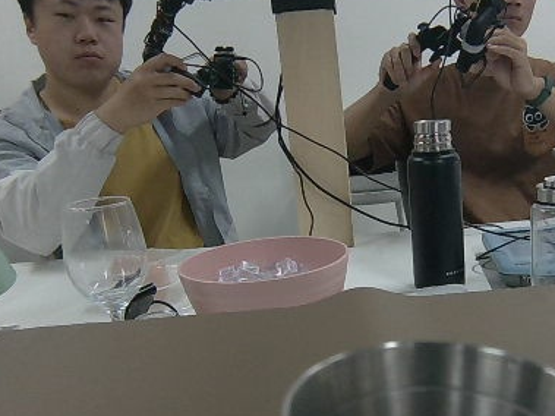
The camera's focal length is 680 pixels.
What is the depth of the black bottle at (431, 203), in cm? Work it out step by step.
True size ~ 6.7 cm
Opposite edges: (408, 204), (460, 202)
Apparent size = sqrt((460 - 408)**2 + (204 - 202)**2) = 52 px
Distance from the camera = focal length * true size / apparent size = 680 * 6.7 / 52 = 87.6 cm
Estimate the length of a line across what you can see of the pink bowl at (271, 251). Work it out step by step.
True size ~ 17.7 cm
Opposite edges: (181, 280), (346, 266)
Apparent size = sqrt((346 - 181)**2 + (280 - 266)**2) = 166 px
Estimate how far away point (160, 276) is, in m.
0.934
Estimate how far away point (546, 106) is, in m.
1.389
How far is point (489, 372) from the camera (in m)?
0.211
